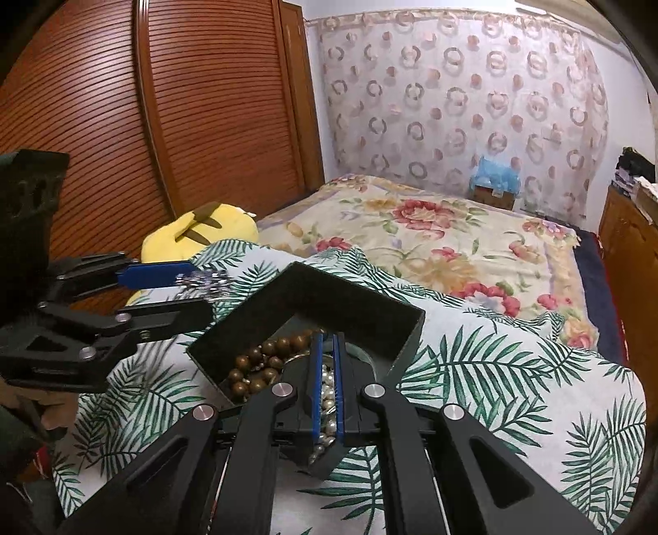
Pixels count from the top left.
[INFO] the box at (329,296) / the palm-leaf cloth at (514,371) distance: 7.1 in
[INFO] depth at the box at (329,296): 8.7 in
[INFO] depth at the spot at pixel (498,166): 54.6 in
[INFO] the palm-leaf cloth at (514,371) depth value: 6.5 in
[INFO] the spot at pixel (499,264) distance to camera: 27.7 in
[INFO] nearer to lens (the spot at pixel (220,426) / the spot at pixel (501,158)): The spot at pixel (220,426)
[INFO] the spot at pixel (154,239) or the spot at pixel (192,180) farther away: The spot at pixel (192,180)
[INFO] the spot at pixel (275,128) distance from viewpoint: 40.9 in
